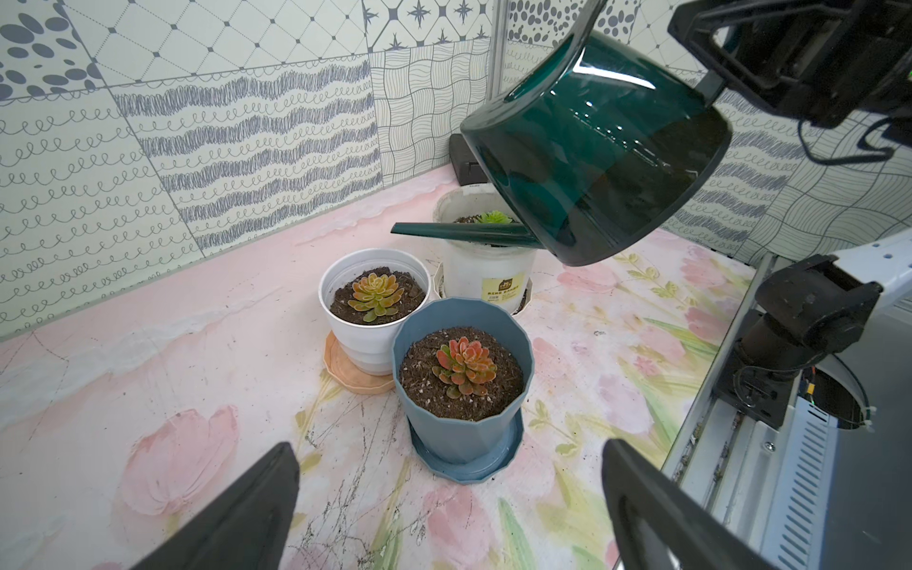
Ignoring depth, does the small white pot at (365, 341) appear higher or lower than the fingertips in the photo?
higher

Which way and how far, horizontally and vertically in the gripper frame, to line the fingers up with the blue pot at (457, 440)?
0.7 centimeters right / 16.0 centimeters down

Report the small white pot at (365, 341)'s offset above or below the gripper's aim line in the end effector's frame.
12.6 centimeters down

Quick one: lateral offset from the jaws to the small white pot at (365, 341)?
9.1 centimeters left

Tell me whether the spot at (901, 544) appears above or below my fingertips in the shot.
below

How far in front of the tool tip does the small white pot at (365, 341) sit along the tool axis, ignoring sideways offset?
approximately 21.8 centimeters

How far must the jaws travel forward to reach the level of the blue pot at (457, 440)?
approximately 12.9 centimeters

